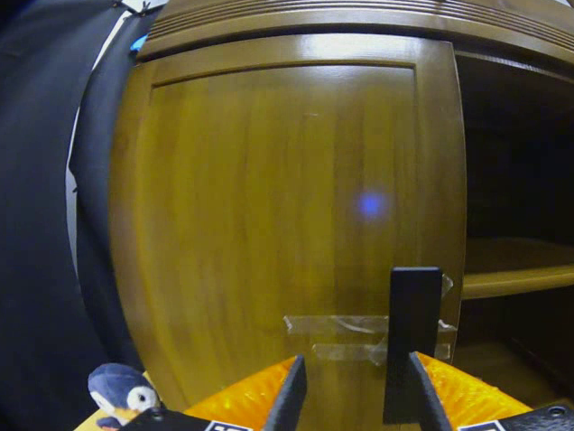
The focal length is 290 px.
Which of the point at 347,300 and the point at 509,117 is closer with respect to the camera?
the point at 347,300

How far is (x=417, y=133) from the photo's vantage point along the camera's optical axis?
0.548ft

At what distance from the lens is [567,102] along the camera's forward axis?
0.184 meters

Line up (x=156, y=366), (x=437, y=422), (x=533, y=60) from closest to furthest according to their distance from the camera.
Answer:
(x=437, y=422) < (x=533, y=60) < (x=156, y=366)

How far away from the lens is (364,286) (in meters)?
0.179

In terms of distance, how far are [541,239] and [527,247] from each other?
0.099 m

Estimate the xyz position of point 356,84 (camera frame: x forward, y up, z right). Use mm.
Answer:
(174, 101, 42)

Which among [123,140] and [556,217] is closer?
[123,140]

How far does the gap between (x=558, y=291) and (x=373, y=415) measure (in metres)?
0.372

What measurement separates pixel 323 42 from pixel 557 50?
0.217 meters

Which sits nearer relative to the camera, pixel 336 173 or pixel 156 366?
pixel 336 173

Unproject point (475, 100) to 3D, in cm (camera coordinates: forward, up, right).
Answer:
(26.8, 16.5, 21.4)

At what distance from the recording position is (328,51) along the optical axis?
0.176 m

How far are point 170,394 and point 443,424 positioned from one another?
0.879ft

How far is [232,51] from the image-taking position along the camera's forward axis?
187 millimetres

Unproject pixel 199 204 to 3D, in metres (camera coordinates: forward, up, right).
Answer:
(0.197, 0.009, -0.062)

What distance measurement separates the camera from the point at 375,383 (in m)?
0.183

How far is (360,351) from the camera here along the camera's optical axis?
183 millimetres

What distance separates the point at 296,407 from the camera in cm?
10.9

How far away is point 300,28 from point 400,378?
0.962ft

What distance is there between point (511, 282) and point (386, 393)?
0.130 m

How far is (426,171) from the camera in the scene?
16.7cm

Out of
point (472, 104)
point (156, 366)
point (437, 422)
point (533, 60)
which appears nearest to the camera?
point (437, 422)
